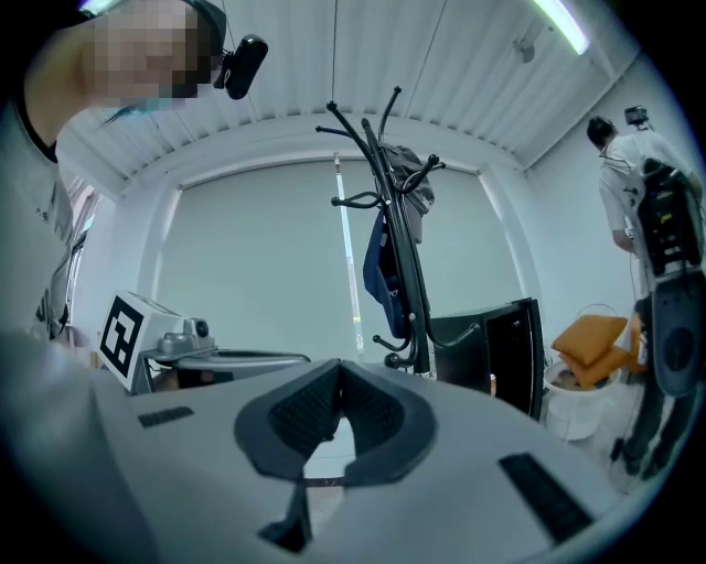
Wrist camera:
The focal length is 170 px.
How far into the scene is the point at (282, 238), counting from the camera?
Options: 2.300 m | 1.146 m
1.146 m
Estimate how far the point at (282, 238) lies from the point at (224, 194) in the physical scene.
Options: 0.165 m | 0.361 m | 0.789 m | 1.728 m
0.789 m
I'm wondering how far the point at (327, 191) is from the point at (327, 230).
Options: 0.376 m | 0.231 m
0.376 m
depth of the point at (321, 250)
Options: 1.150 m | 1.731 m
1.150 m
